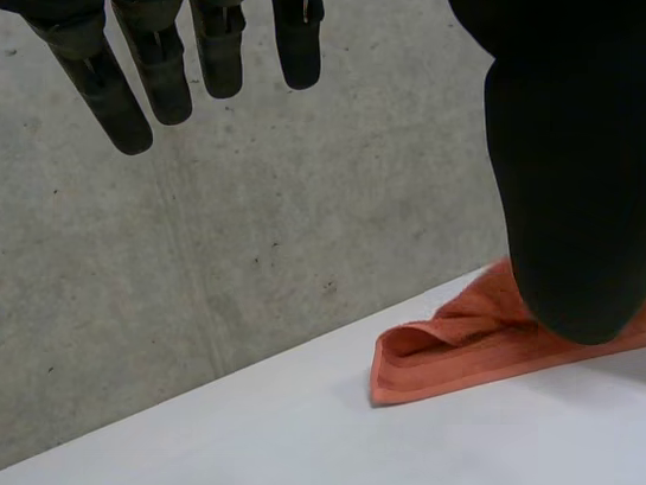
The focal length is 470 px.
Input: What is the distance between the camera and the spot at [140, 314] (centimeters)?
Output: Approx. 63.3 cm
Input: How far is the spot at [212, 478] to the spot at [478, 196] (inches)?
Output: Approx. 28.2 in
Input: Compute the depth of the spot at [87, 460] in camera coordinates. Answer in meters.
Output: Approx. 0.526 m
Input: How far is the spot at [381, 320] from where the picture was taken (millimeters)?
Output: Approx. 770 mm
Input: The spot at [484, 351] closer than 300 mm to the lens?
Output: No
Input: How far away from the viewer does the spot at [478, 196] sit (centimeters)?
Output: Approx. 92.6 cm
